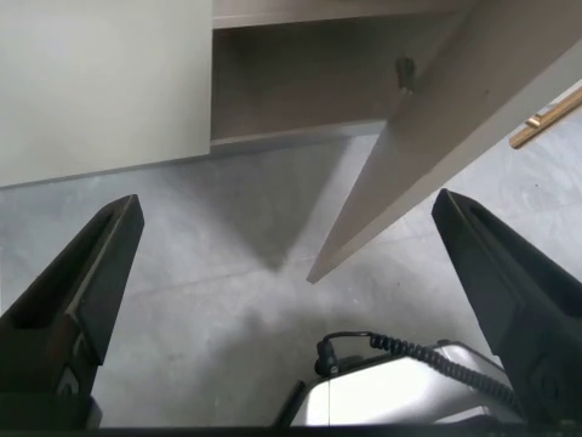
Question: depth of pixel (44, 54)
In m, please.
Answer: about 0.41 m

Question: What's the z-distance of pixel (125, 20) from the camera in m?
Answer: about 0.40 m

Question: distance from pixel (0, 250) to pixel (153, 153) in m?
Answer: about 0.34 m

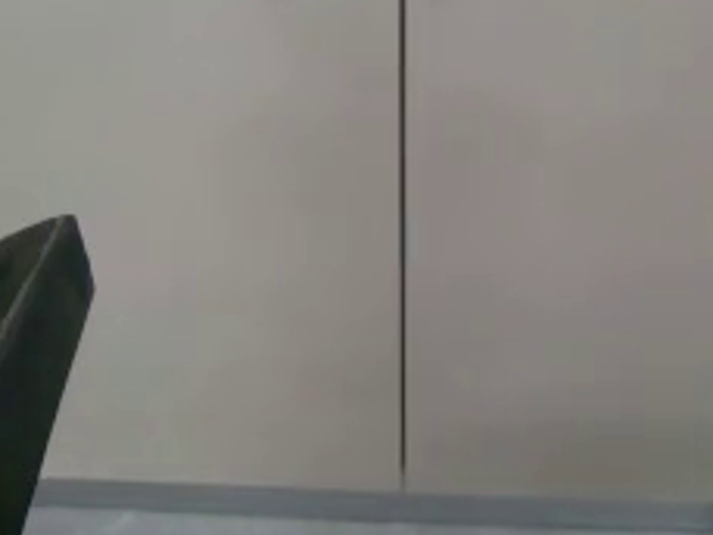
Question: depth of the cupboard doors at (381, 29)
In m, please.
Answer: about 0.48 m

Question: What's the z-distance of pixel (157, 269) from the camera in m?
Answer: about 0.59 m

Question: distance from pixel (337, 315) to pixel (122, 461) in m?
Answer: about 0.21 m

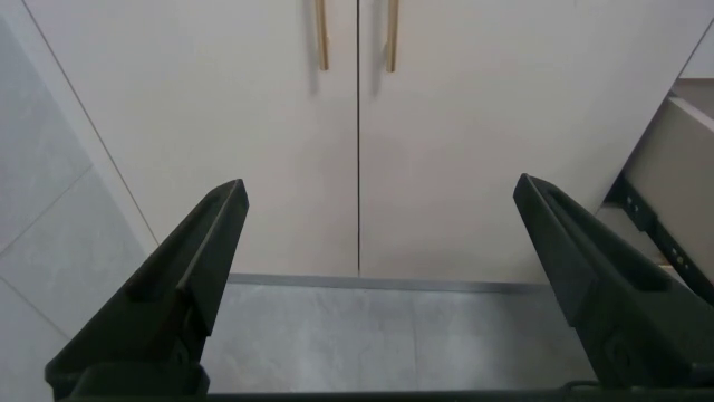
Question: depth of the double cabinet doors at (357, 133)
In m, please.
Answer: about 0.50 m

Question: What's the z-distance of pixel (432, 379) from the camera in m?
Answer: about 0.67 m

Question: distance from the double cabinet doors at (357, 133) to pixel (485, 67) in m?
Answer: about 0.18 m

